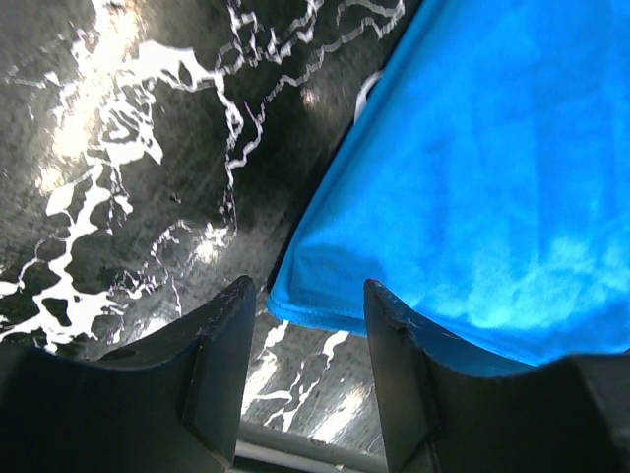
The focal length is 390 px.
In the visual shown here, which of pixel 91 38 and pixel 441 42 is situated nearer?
pixel 91 38

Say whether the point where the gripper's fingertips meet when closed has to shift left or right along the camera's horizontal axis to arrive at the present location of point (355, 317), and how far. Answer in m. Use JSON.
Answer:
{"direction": "right", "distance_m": 0.022}

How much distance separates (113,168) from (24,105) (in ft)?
0.110

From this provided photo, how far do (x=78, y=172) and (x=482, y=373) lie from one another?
15.2 cm

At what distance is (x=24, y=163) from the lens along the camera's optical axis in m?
0.140

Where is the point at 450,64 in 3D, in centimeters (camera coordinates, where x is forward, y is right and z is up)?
(15.1, 5.3, 7.0)

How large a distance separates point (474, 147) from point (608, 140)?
7.1 centimetres

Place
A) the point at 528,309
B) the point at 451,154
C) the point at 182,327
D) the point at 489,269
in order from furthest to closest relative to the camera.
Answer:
the point at 528,309, the point at 489,269, the point at 451,154, the point at 182,327

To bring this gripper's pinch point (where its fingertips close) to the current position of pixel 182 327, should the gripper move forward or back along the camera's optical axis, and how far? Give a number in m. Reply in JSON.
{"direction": "back", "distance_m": 0.055}

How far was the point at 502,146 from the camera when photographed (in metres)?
0.172

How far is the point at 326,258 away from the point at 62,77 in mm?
122

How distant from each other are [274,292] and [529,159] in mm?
135

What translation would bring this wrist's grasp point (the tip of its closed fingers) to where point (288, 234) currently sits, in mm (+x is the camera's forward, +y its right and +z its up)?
(27, -11, 22)

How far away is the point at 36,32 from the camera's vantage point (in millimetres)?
123

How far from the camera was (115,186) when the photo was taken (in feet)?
0.493

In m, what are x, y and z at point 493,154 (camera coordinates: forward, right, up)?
(0.173, 0.080, 0.039)

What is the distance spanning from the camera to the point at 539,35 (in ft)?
0.502

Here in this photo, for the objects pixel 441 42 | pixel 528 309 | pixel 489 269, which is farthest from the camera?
pixel 528 309

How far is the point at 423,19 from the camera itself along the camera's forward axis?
0.143 metres

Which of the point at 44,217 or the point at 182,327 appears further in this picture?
the point at 44,217

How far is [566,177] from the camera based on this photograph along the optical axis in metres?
0.188

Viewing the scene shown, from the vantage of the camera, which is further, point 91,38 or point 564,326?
point 564,326

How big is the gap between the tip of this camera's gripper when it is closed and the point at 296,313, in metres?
0.042

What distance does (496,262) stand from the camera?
20.4cm

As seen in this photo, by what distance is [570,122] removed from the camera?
17.3 cm

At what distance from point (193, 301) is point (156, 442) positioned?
0.123 metres

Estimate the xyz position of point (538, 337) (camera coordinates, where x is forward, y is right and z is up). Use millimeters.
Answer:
(242, 142, -62)
